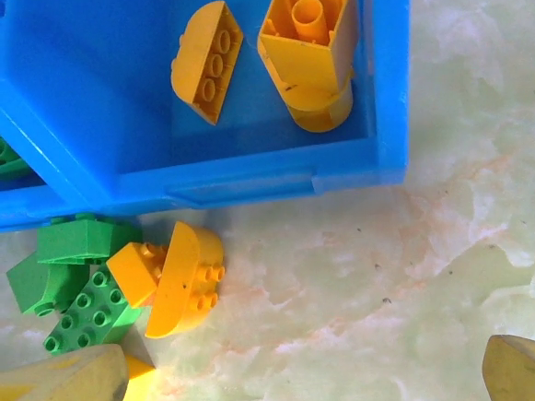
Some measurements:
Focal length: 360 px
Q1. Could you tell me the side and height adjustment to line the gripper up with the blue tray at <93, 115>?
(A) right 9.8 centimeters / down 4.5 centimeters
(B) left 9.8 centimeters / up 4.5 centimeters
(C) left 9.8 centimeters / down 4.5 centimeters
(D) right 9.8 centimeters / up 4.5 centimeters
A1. (B)

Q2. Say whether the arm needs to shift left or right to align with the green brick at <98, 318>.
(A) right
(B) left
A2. (B)

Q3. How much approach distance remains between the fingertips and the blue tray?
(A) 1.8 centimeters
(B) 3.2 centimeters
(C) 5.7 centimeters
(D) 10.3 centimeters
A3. (D)

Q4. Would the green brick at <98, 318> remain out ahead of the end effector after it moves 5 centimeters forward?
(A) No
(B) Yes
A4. (B)

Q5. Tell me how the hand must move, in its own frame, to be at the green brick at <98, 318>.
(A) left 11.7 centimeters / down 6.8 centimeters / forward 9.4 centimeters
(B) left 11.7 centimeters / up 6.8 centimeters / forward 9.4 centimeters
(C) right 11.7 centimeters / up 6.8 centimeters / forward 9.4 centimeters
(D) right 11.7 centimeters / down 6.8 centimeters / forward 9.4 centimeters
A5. (A)

